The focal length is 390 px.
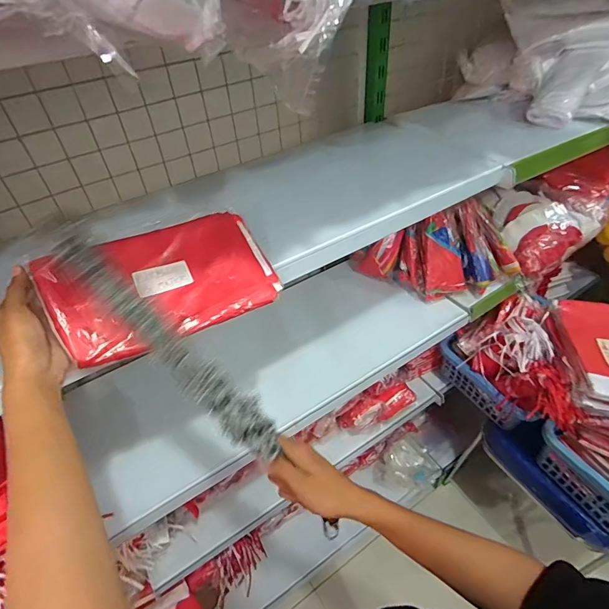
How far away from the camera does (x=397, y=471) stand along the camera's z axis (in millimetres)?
1243

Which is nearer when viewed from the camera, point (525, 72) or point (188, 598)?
point (525, 72)

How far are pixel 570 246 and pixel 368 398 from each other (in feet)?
2.03

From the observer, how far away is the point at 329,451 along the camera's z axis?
3.474 feet

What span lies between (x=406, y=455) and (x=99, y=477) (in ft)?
3.11

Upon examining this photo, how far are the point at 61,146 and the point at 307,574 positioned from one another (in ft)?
4.17

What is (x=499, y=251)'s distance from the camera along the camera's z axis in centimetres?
90.7

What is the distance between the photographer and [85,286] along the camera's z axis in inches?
16.50

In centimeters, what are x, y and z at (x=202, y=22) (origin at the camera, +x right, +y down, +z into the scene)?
(-6.5, -18.0, 24.9)

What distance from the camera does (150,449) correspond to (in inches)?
29.05

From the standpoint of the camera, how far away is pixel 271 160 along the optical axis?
83.1 centimetres

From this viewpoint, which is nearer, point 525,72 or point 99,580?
point 99,580

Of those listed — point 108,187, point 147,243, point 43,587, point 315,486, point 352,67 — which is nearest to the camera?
point 43,587

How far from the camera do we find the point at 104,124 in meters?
0.65

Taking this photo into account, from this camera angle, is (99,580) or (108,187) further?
(108,187)

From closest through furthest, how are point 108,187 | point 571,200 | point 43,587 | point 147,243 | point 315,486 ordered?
point 43,587, point 315,486, point 147,243, point 108,187, point 571,200

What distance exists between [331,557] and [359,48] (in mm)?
1369

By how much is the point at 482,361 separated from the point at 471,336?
0.10 m

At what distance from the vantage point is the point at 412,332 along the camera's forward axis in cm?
92.0

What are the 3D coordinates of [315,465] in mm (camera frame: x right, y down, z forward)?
(12, 176, 426)

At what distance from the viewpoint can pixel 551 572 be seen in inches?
15.81

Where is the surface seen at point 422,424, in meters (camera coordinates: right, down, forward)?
(0.425, 0.432, 1.404)

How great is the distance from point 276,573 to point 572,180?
4.476 ft
